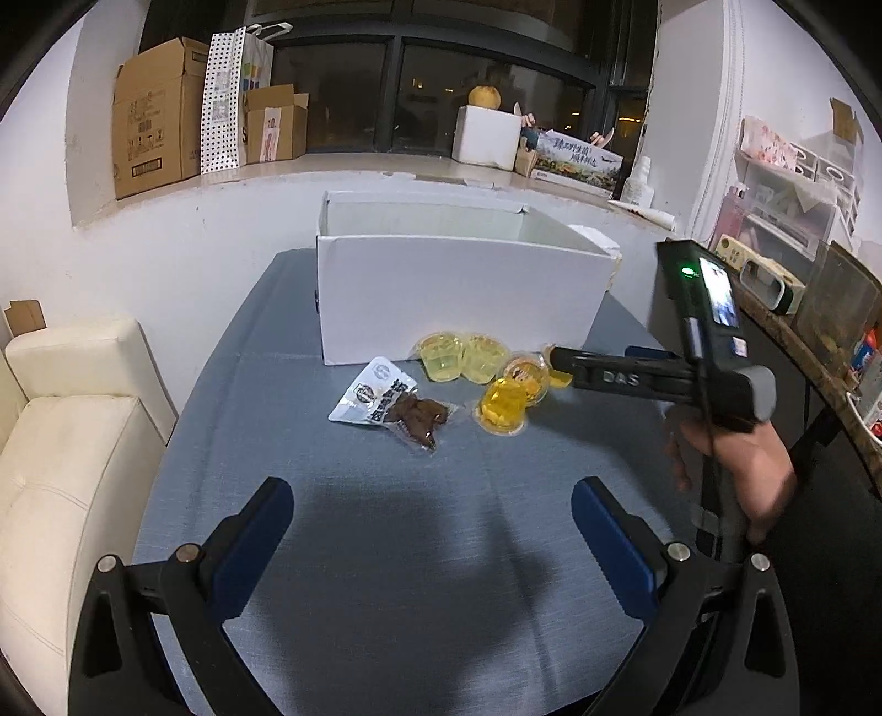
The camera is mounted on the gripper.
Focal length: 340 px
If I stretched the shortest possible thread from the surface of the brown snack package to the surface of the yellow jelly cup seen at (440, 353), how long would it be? 3.6 centimetres
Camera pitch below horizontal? 37°
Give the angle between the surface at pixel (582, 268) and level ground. 90°
